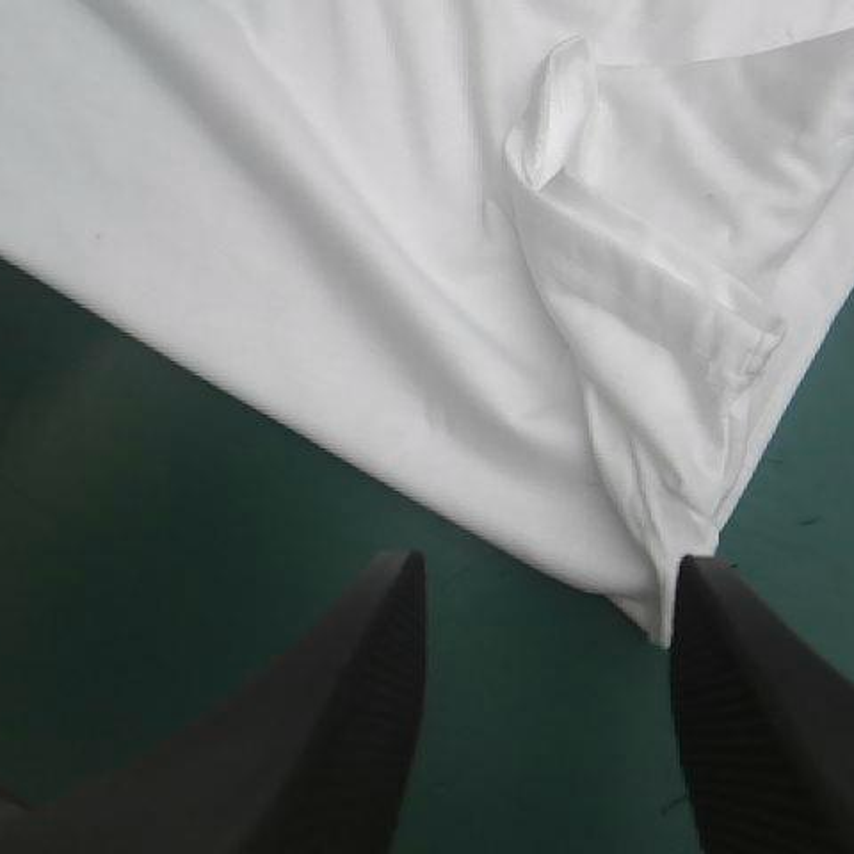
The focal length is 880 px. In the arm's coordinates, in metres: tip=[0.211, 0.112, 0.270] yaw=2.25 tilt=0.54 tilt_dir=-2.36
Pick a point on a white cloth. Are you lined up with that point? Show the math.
White cloth: at (531, 253)
Going straight down, the gripper lands at: (571, 571)
Gap right in the image ≈ -0.016 m
Gap up in the image ≈ 0.111 m
Image right, in the arm's axes = (cos(yaw), sin(yaw)) = (cos(2.25), sin(2.25)) = (-0.628, 0.778)
Image up, in the arm's axes = (-sin(yaw), cos(yaw)) = (-0.778, -0.628)
Move = gap right × image right + gap up × image up = -0.016 × (-0.628, 0.778) + 0.111 × (-0.778, -0.628) = (-0.076, -0.082) m
Goal = tip + move = (0.211, 0.112) + (-0.076, -0.082) = (0.135, 0.030) m
Length of the move = √((-0.076)² + (-0.082)²) = 0.112 m
Lined up (within 0.02 m)? 0.112 ≥ 0.02, so no
